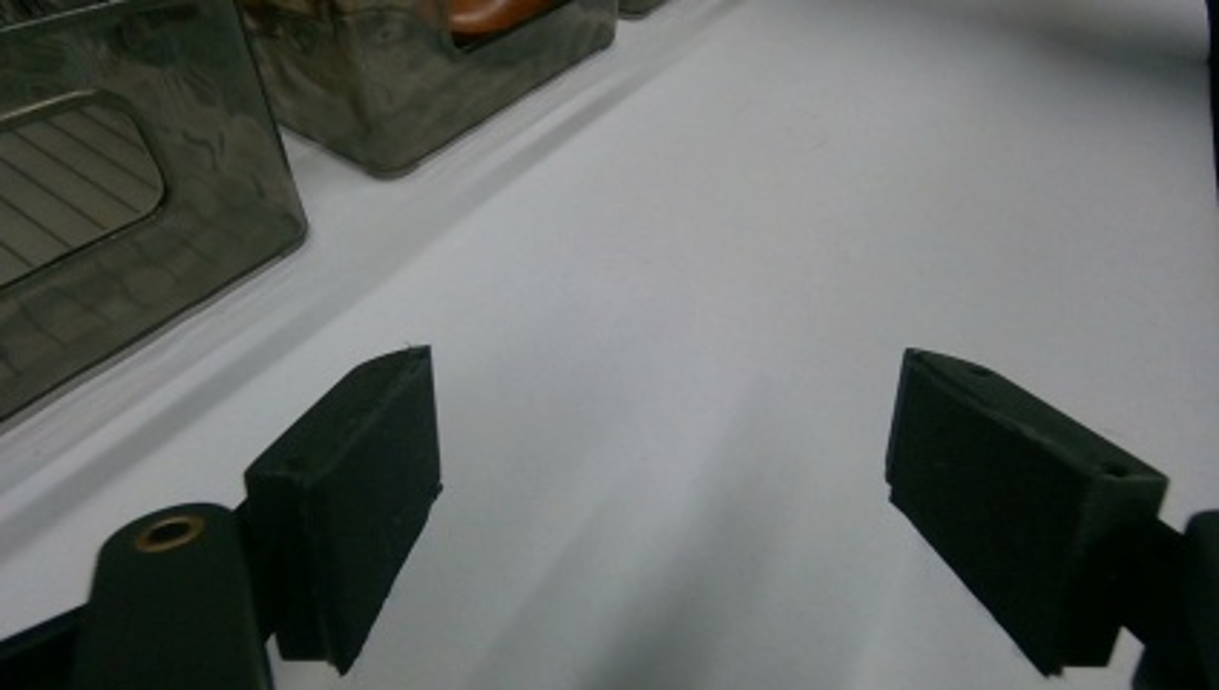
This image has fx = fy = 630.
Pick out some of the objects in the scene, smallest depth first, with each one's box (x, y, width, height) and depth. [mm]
1. gray transparent plastic bin: [242, 0, 376, 178], 195 mm
2. gray transparent plastic bin: [0, 0, 305, 420], 201 mm

